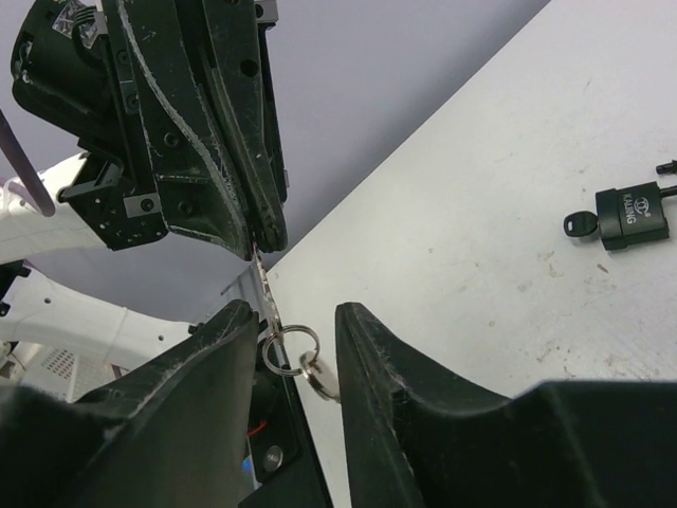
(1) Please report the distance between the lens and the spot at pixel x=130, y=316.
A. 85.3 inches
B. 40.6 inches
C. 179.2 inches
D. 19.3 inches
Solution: D
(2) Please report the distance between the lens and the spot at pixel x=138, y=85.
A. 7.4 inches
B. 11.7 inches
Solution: A
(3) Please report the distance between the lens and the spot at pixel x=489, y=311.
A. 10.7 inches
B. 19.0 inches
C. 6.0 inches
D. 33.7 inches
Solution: B
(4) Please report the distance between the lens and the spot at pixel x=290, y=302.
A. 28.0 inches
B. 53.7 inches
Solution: A
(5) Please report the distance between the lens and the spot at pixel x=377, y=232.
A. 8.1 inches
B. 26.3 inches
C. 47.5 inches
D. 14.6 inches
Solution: B
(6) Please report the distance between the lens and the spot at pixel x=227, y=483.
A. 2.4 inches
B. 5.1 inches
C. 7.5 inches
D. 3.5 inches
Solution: D
